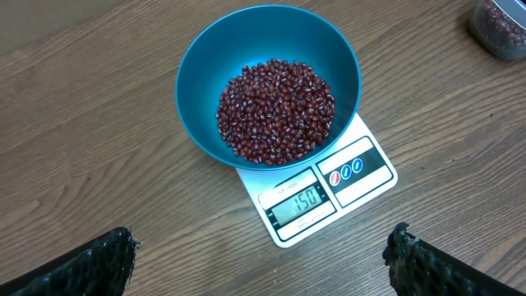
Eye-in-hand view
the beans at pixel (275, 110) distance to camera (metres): 0.279
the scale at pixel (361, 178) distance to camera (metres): 0.290
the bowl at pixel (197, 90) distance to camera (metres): 0.277
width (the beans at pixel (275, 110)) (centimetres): 12.8
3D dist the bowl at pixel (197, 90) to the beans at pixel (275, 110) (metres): 0.084
